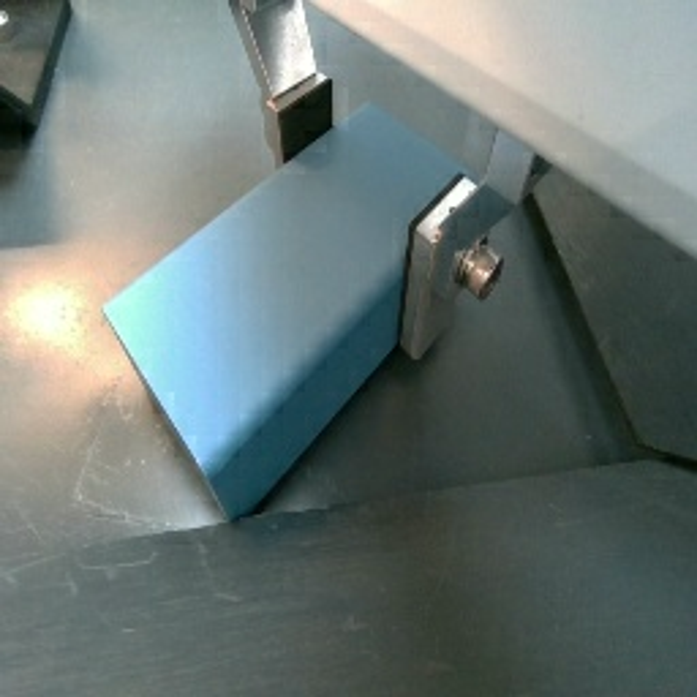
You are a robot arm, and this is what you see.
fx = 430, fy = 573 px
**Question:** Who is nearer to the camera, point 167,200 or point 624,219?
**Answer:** point 624,219

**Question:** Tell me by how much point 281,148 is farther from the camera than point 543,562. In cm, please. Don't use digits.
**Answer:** six centimetres

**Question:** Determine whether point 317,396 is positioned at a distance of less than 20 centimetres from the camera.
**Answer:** yes

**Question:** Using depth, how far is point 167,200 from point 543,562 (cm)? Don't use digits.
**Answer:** sixteen centimetres

